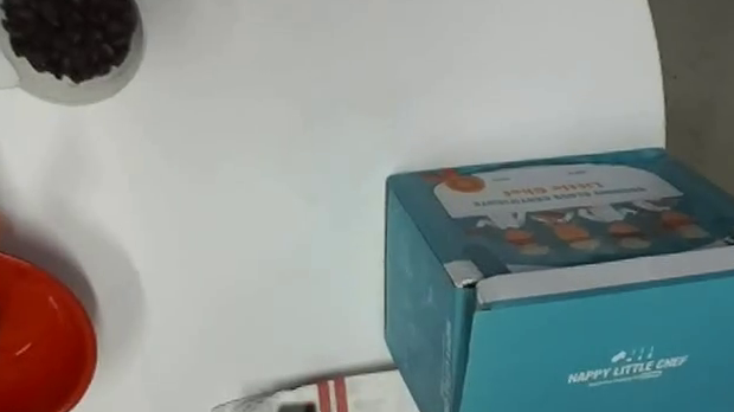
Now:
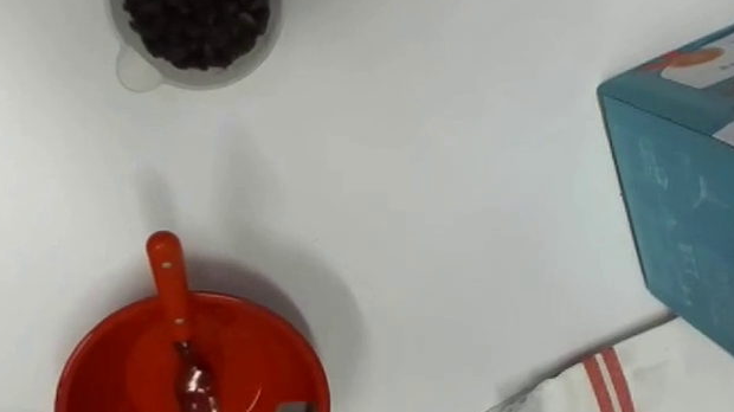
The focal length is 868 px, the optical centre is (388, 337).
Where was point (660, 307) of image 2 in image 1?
[388, 357]
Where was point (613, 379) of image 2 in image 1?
[338, 403]
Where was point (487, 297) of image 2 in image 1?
[255, 312]
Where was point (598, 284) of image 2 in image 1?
[348, 325]
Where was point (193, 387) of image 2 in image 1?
out of view
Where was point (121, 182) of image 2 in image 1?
out of view
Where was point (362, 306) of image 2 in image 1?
[147, 291]
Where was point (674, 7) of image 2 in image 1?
[462, 136]
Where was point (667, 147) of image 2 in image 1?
[416, 253]
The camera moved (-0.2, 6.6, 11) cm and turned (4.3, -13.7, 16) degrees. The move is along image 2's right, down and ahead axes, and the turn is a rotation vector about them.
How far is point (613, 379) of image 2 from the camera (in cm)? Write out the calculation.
Same point in image 1: (338, 403)
Lens distortion: small
With the camera's turn undone = (338, 403) rotated by (-4.3, 13.7, -16) degrees = (575, 452)
Disparity in y = 452 - 379 = 73 px
Pixels from centre = 452 - 337 = 115 px
Depth = (focal length · move down - pixels from centre · move ahead) / disparity = (868 · 6.6 - 115 · 11) / 73 = (5728.8 - 1265) / 73 = 4463.8 / 73 = 61.1 cm
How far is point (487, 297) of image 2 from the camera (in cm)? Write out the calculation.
Same point in image 1: (255, 312)
Lens distortion: small
With the camera's turn undone = (255, 312) rotated by (-4.3, 13.7, -16) degrees = (468, 385)
Disparity in y = 385 - 297 = 88 px
Pixels from centre = 385 - 337 = 48 px
Depth = (focal length · move down - pixels from centre · move ahead) / disparity = (868 · 6.6 - 48 · 11) / 88 = (5728.8 - 528) / 88 = 5200.8 / 88 = 59.1 cm
